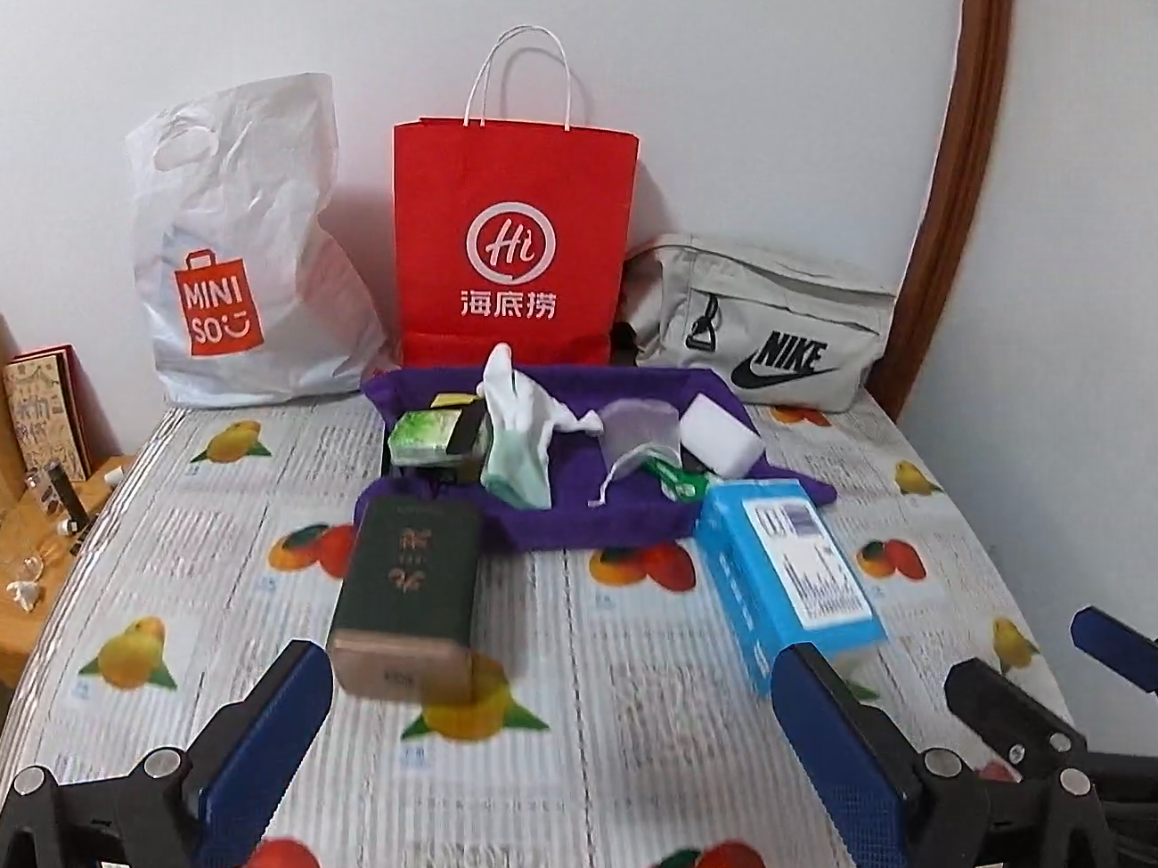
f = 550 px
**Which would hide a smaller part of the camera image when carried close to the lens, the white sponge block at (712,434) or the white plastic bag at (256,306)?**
The white sponge block

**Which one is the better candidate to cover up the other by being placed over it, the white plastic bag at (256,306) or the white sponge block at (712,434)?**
The white plastic bag

